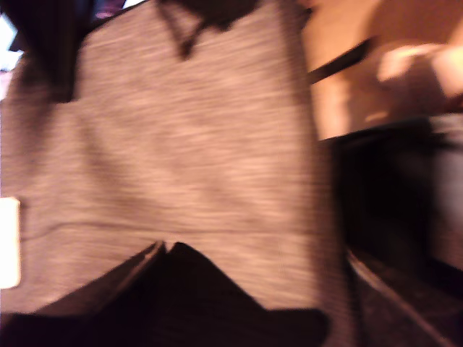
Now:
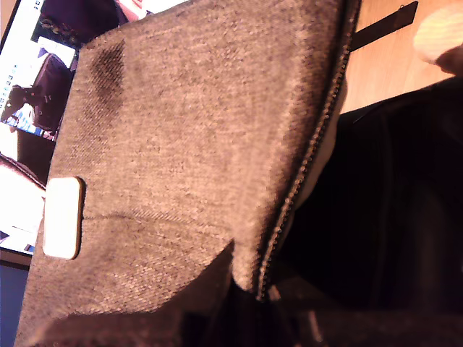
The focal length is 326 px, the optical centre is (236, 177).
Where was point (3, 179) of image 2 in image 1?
out of view
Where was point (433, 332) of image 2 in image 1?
on the gripper
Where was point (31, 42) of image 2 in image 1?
out of view
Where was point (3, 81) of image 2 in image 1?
out of view
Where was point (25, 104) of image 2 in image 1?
out of view
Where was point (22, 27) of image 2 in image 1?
out of view
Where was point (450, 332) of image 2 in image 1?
on the gripper
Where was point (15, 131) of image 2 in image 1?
out of view
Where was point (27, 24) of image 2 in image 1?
out of view
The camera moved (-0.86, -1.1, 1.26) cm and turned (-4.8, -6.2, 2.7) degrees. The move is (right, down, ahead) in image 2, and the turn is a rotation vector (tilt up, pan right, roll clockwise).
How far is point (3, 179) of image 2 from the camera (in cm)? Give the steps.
Same point in image 1: out of view, so can't triangulate
Estimated depth ~ 49.3 cm
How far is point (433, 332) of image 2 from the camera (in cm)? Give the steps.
Same point in image 1: it moves with the camera, so can't triangulate
Estimated depth ~ 5.2 cm
